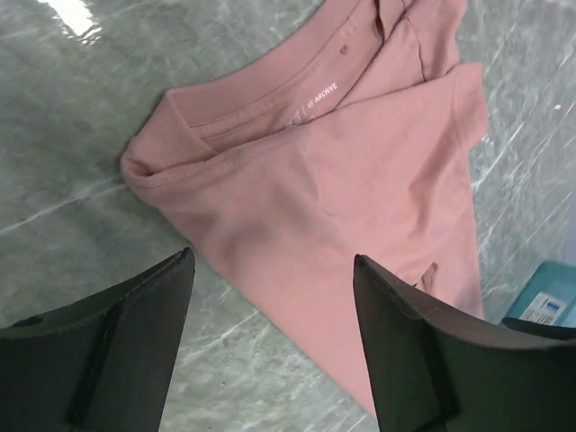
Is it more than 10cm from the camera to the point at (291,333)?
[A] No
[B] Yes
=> [B] Yes
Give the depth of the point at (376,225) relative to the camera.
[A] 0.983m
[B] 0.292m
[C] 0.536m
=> [B] 0.292m
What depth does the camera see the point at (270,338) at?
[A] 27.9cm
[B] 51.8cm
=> [A] 27.9cm
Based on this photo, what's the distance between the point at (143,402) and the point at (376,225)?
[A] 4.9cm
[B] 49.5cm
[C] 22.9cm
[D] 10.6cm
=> [C] 22.9cm
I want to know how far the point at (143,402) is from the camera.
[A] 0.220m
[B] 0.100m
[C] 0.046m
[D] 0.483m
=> [B] 0.100m
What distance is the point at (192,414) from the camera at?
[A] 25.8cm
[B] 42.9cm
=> [A] 25.8cm
